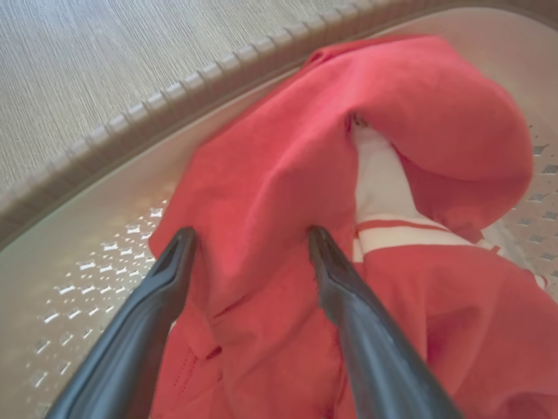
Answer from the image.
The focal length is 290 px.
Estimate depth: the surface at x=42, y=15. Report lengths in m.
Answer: 0.273
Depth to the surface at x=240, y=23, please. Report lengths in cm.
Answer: 29.5
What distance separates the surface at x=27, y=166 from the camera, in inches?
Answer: 9.5
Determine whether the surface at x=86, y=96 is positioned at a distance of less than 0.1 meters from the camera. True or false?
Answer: False.
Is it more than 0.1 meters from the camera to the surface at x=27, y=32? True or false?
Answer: True.
